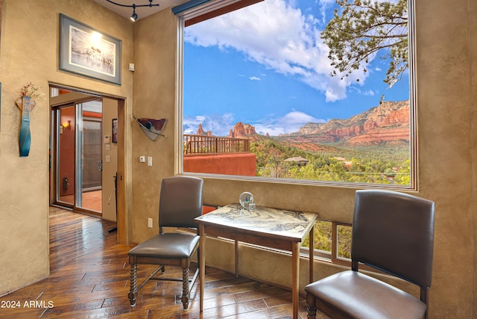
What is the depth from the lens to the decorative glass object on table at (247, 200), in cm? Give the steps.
Edges: (247, 191), (247, 210)
True size across the line of sight ≈ 17.5 cm
Size in pixels = 210 - 191 = 19 px
Focal length ≈ 230 px
Depth = focal length × true size / size in pixels = 230 × 17.5 / 19 = 211.8 cm
